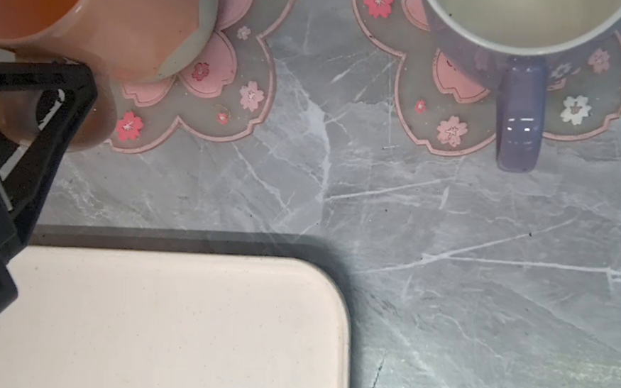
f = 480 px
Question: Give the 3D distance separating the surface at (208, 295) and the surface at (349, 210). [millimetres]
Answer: approx 91 mm

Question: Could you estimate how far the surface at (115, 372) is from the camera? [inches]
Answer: Estimated at 12.0 in.

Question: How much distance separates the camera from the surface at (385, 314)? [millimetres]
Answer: Somewhere near 255 mm.

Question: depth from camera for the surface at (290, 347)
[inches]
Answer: Estimated at 10.6 in.

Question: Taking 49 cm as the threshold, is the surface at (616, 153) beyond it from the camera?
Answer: No

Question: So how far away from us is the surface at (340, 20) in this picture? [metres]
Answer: Looks like 0.266 m.

